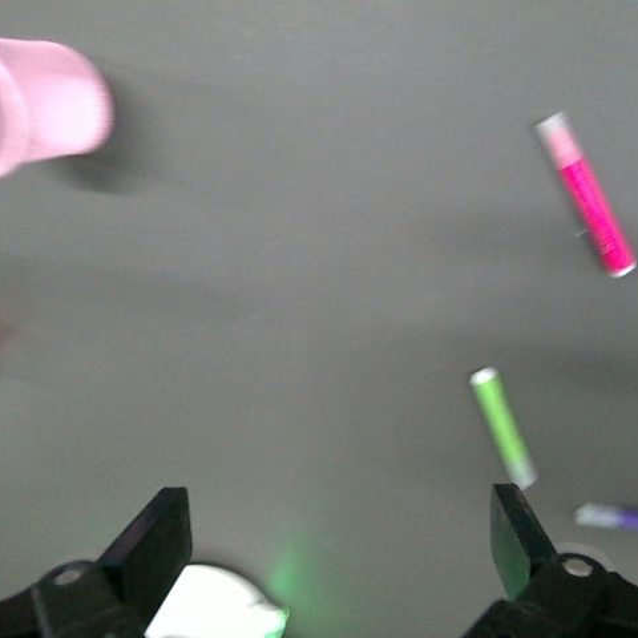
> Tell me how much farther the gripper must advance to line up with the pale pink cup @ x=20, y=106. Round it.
17 centimeters
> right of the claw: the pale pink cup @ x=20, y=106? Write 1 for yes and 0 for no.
0
